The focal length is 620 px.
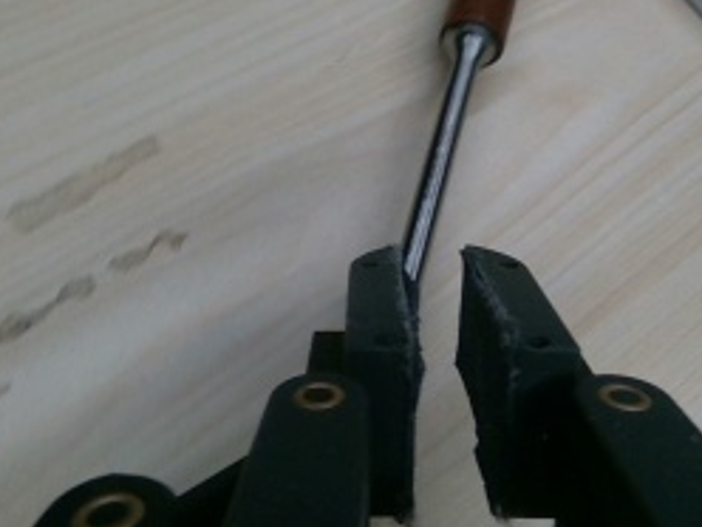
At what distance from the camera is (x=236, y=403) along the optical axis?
5.59 inches

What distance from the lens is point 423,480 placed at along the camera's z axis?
0.14 m

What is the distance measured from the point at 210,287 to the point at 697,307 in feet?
0.40

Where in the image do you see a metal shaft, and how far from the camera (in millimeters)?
[431, 182], 140 millimeters

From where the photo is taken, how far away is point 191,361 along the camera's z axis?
0.477ft

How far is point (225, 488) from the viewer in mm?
69

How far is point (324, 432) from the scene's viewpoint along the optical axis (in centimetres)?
6.7

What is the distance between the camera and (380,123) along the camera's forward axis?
16.8 centimetres

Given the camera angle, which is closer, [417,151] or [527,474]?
[527,474]

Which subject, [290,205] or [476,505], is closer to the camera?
[476,505]

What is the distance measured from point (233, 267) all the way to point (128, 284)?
0.083ft

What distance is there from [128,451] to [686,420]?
0.378 feet

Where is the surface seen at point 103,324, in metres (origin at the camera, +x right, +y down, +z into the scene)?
(-0.058, 0.014, 0.148)

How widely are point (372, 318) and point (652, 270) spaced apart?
0.10 meters

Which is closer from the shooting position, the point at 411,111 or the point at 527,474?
the point at 527,474

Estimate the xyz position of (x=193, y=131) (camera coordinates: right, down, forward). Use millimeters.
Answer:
(-42, -35, 166)

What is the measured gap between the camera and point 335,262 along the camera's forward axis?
0.15 m

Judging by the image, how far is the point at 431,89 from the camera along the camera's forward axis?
172 millimetres
